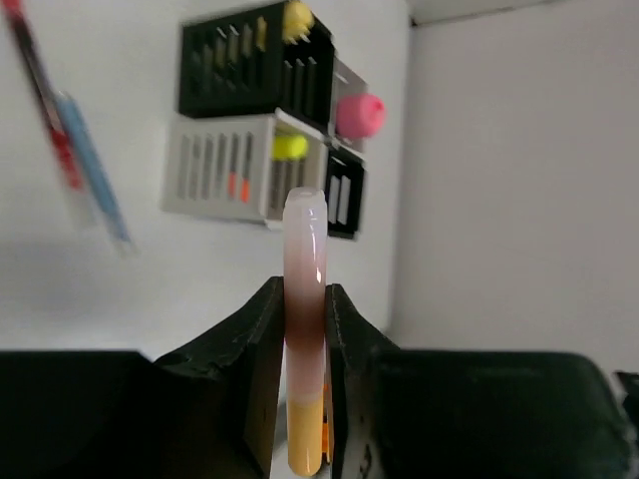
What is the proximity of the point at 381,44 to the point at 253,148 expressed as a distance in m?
0.549

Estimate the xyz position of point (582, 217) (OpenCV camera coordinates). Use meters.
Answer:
(0.500, -0.041, 0.741)

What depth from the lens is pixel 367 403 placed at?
0.036 m

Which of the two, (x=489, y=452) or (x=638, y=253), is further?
(x=638, y=253)

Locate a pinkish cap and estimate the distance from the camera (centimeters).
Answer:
[305,250], 12.6 centimeters

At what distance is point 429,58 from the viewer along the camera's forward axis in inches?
34.69

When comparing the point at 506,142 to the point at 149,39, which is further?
the point at 506,142

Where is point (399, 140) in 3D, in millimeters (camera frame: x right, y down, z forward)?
(172, -212, 846)

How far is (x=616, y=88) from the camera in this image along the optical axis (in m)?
0.708

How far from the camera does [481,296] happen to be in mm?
841

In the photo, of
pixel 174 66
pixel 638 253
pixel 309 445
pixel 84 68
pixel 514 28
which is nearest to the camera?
pixel 309 445

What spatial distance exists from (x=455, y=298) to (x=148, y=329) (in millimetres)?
704

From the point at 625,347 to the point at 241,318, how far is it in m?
0.862

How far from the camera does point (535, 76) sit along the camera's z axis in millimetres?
775

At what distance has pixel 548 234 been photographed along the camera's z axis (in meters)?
0.771

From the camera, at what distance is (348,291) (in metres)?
0.676

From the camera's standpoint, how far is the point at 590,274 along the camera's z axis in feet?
2.415

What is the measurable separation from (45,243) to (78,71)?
11.6 cm
